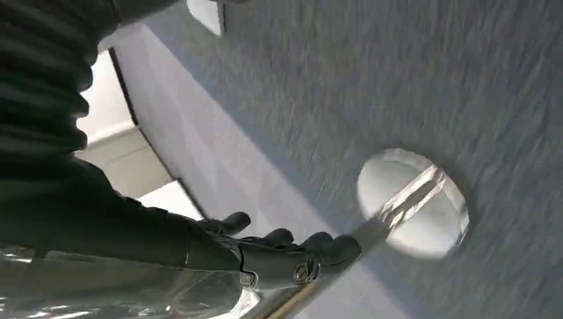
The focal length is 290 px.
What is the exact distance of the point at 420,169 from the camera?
70.7cm

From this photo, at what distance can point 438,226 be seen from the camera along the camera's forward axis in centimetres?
71.3
